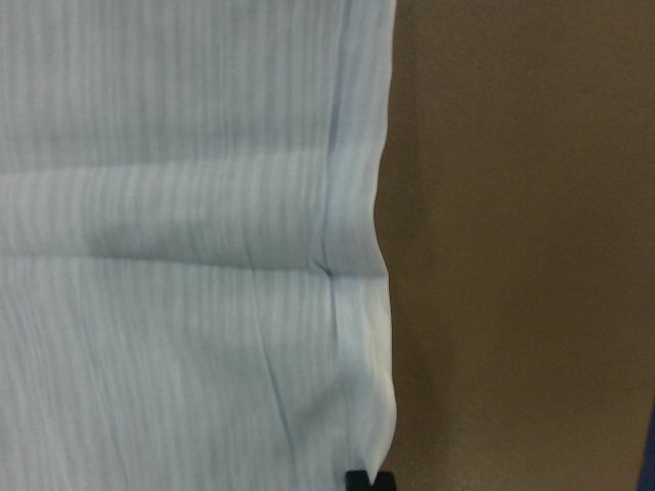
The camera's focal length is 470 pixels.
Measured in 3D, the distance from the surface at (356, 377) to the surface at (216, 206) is 7.2 centimetres.
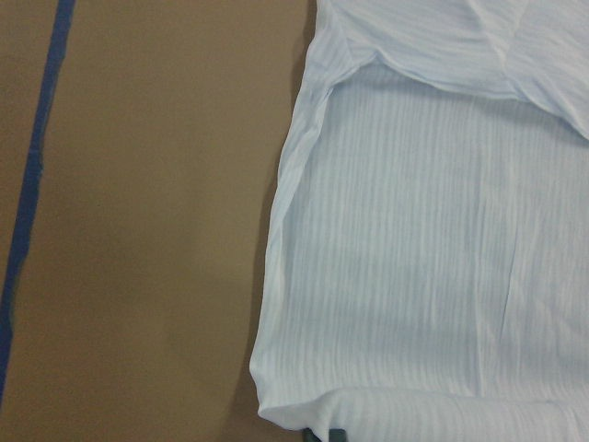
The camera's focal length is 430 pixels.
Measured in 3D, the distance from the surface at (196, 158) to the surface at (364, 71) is 12.4 centimetres.
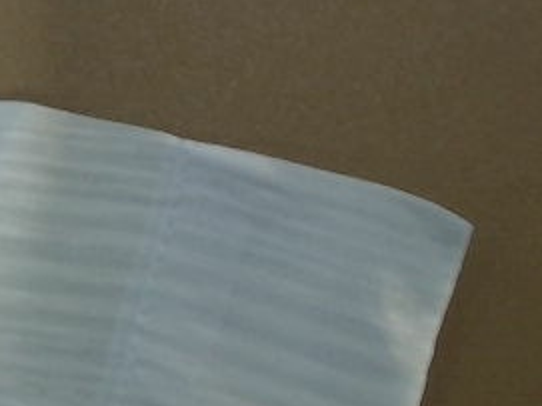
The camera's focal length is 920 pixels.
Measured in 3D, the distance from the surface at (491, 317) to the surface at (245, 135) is 5.3 centimetres.
